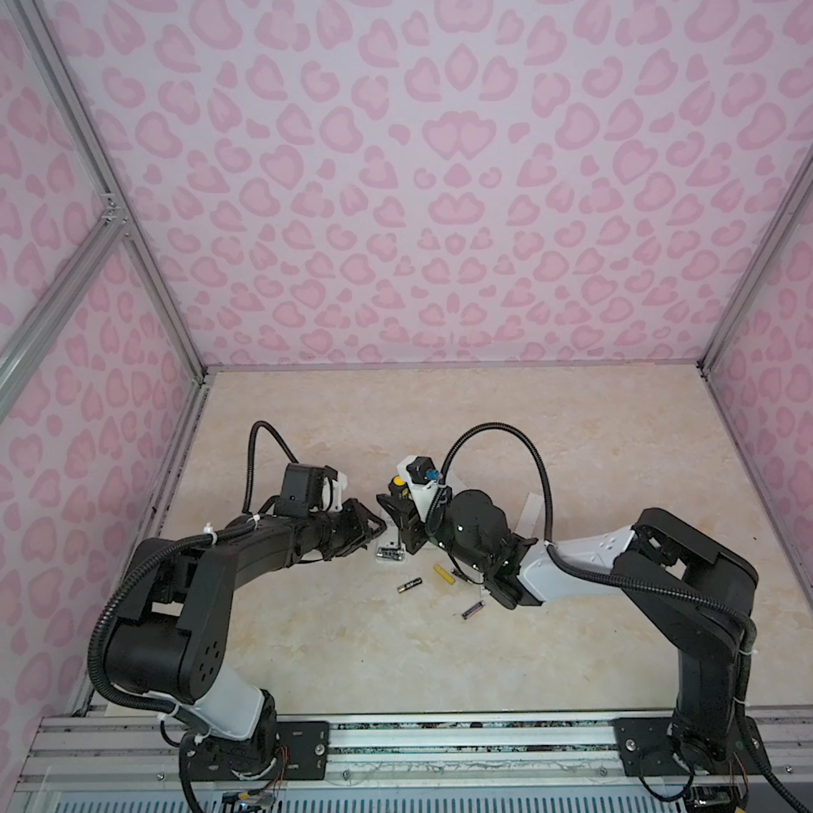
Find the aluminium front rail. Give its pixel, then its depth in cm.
(417, 755), 75.9 cm
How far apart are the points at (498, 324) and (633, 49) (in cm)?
53.7
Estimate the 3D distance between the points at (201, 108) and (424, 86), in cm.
35.3
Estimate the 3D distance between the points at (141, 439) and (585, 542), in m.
0.862
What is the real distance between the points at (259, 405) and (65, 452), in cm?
39.8
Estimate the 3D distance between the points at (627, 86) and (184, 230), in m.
0.797
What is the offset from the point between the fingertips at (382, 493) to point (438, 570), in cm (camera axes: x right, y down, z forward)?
9.1, 14.2, 6.1
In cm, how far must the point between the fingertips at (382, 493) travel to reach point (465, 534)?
20.2
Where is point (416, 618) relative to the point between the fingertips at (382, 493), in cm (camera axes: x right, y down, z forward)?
5.4, 20.6, 1.4
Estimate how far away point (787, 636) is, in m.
0.858
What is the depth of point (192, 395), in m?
1.231
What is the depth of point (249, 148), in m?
0.894
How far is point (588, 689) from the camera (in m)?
0.809
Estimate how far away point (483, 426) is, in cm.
73.5
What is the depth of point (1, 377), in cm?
67.2
